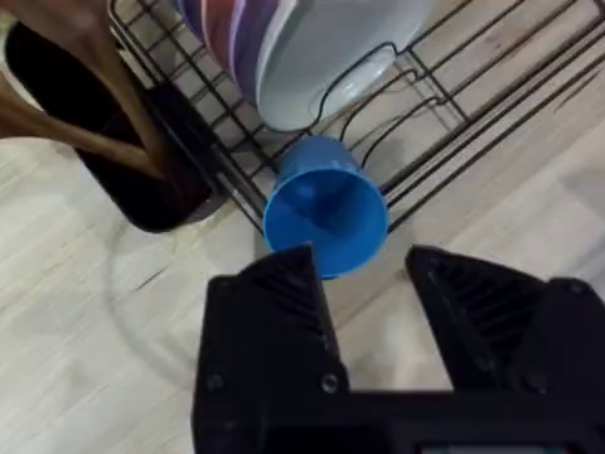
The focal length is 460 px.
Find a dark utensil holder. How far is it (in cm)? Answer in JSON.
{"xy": [138, 199], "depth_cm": 29.7}
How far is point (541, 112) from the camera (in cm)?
39.5
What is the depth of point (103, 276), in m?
0.394
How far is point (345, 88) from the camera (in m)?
0.380
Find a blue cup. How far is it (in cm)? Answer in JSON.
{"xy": [327, 208], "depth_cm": 34.2}
